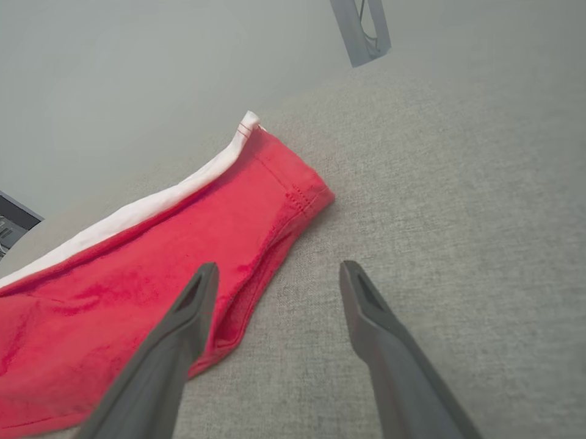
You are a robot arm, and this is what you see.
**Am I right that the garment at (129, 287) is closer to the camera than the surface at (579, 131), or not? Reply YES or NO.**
NO

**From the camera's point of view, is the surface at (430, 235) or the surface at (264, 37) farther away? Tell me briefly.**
The surface at (264, 37), by depth.

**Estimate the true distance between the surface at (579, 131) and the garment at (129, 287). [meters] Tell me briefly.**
About 0.244 metres.

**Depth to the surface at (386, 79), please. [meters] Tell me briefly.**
The camera is 0.242 metres from the surface at (386, 79).

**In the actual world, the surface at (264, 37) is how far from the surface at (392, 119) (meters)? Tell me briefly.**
Somewhere around 0.428 metres.

